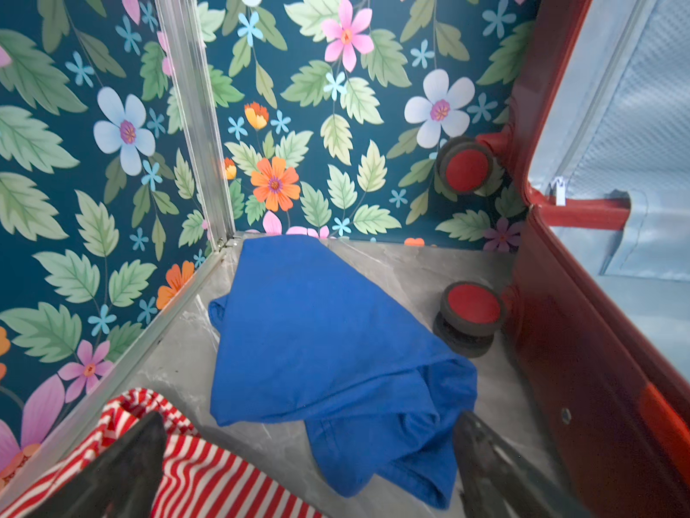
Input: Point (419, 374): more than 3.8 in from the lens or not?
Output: Yes
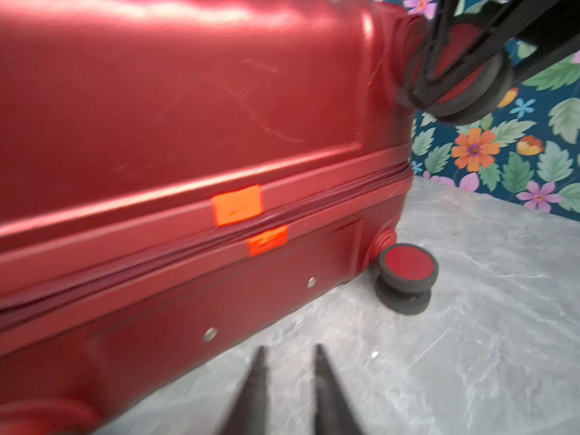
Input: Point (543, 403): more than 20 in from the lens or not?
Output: No
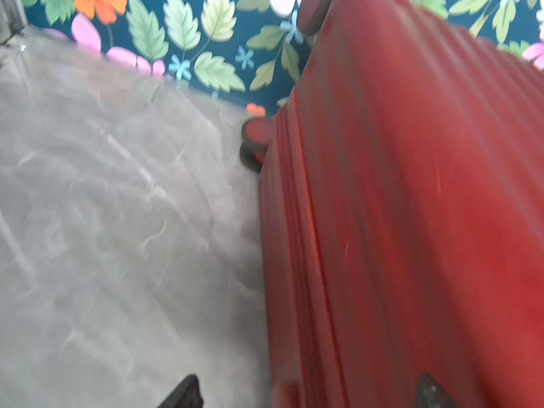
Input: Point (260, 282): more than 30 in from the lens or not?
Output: No
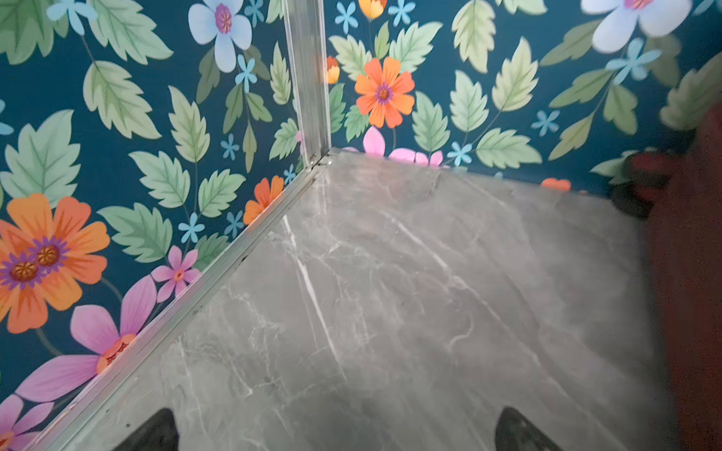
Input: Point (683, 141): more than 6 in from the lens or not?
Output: Yes
